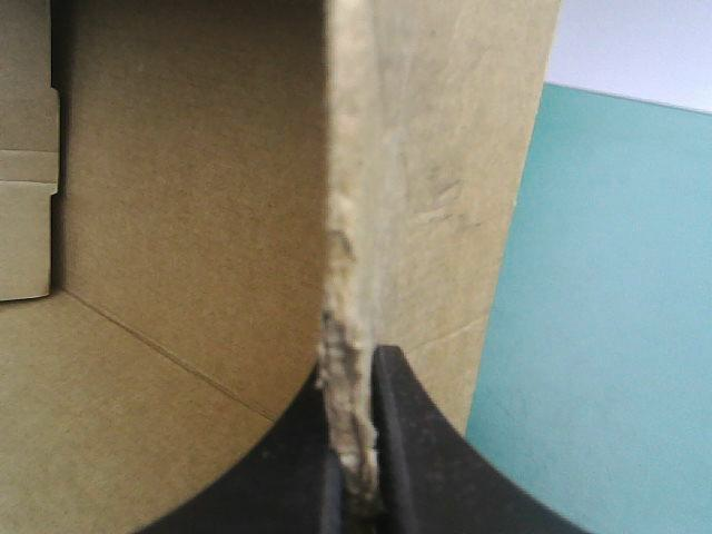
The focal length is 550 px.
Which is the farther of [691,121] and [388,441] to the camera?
[691,121]

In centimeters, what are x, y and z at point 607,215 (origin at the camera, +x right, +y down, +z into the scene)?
(23.2, -2.4, 50.8)

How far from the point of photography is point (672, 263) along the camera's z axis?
0.472 m

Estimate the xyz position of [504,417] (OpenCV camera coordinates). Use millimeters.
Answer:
(118, 139, 435)

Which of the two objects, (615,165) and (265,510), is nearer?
(265,510)

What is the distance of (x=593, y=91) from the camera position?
1.916 feet

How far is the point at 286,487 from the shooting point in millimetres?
68

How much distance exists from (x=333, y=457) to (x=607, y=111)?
581 millimetres

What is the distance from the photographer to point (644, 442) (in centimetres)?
40.7

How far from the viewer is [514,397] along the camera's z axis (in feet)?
1.448

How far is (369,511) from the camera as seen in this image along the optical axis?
9.2 cm

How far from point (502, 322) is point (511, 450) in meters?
0.105

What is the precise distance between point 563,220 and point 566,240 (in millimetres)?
22

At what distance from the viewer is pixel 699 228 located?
482mm

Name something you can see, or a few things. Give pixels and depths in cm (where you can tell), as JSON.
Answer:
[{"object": "counter", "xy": [601, 335], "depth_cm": 45.3}, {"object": "box", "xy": [168, 223]}]

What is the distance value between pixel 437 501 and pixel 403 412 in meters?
0.024

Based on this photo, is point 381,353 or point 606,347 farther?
point 606,347

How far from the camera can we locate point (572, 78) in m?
0.598
